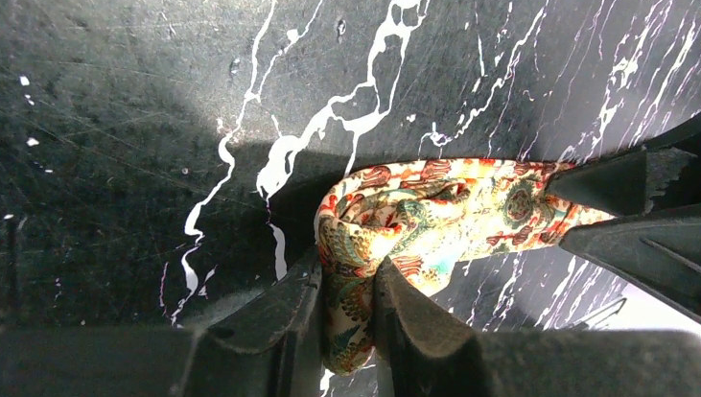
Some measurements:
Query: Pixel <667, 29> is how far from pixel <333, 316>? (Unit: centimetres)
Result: Around 31.8 centimetres.
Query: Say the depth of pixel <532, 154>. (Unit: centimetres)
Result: Around 23.7 centimetres.
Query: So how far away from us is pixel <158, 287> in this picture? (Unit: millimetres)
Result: Around 119 millimetres.
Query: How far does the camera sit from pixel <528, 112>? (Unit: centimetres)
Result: Around 21.3 centimetres.
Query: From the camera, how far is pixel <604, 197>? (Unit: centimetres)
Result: Around 25.2 centimetres.
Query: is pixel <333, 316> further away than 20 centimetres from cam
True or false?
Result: False.
